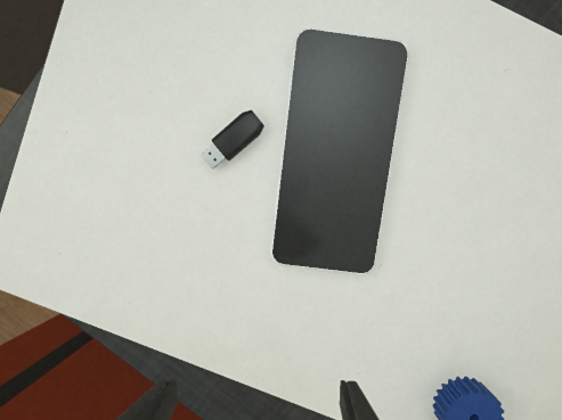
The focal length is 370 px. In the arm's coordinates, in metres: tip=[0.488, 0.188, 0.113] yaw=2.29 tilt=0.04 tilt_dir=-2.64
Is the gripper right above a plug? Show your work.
Plug: pixel (233, 139)
Where the gripper would land: (276, 276)
Gap right in the picture: about -0.029 m
Gap up in the picture: about 0.096 m
Picture right, in the arm's axes = (cos(yaw), sin(yaw)) = (cos(2.29), sin(2.29)) = (-0.659, 0.752)
Picture up, in the arm's axes = (-sin(yaw), cos(yaw)) = (-0.752, -0.659)
Move = gap right * picture right + gap up * picture up = -0.029 * (-0.659, 0.752) + 0.096 * (-0.752, -0.659) = (-0.053, -0.085) m
Target = tip + move = (0.488, 0.188) + (-0.053, -0.085) = (0.435, 0.103) m
Distance to move = sqrt((-0.053)^2 + (-0.085)^2) = 0.100 m
Lined up (within 0.02 m)? 0.100 >= 0.02, so no
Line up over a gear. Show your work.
Gear: pixel (467, 411)
Where the gripper would land: (276, 276)
Gap right in the picture: about 0.139 m
Gap up in the picture: about -0.094 m
Picture right, in the arm's axes = (cos(yaw), sin(yaw)) = (cos(2.29), sin(2.29)) = (-0.659, 0.752)
Picture up, in the arm's axes = (-sin(yaw), cos(yaw)) = (-0.752, -0.659)
Move = gap right * picture right + gap up * picture up = 0.139 * (-0.659, 0.752) + (-0.094) * (-0.752, -0.659) = (-0.021, 0.166) m
Target = tip + move = (0.488, 0.188) + (-0.021, 0.166) = (0.467, 0.354) m
Distance to move = sqrt((-0.021)^2 + 0.166^2) = 0.167 m
Lined up before the move (within 0.02 m)? 0.167 >= 0.02, so no
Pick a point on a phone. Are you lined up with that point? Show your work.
Phone: pixel (337, 149)
Where the gripper would land: (276, 276)
Gap right in the picture: about 0.042 m
Gap up in the picture: about 0.090 m
Picture right, in the arm's axes = (cos(yaw), sin(yaw)) = (cos(2.29), sin(2.29)) = (-0.659, 0.752)
Picture up, in the arm's axes = (-sin(yaw), cos(yaw)) = (-0.752, -0.659)
Move = gap right * picture right + gap up * picture up = 0.042 * (-0.659, 0.752) + 0.090 * (-0.752, -0.659) = (-0.095, -0.028) m
Target = tip + move = (0.488, 0.188) + (-0.095, -0.028) = (0.393, 0.160) m
Distance to move = sqrt((-0.095)^2 + (-0.028)^2) = 0.099 m
Lined up (within 0.02 m)? 0.099 >= 0.02, so no
